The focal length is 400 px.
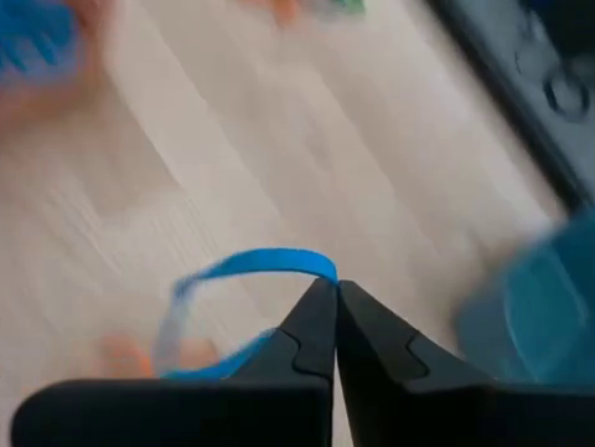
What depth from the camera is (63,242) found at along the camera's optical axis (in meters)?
0.216

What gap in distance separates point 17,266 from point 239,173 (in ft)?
0.436

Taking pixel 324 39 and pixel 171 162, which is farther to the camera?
pixel 324 39

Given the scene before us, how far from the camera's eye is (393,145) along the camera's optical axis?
1.053 ft

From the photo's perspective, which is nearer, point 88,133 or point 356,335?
point 356,335

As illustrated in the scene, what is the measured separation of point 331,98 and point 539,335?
24.6 cm

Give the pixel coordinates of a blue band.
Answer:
(252, 266)

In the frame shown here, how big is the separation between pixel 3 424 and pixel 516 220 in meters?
0.376

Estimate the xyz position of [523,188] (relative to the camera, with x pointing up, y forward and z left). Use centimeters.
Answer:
(3.2, 36.2, -20.6)

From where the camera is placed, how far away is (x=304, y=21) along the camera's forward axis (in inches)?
12.79

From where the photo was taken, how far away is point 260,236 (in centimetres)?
25.8

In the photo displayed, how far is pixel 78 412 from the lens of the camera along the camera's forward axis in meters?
0.035

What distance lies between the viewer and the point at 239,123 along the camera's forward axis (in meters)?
0.276

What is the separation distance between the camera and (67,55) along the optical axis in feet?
0.781

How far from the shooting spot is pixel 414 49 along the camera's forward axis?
1.196 feet

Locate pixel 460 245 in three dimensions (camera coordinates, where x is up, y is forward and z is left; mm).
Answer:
(-17, 315, -129)

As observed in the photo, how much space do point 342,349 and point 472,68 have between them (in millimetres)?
378

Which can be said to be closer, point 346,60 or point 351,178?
point 351,178
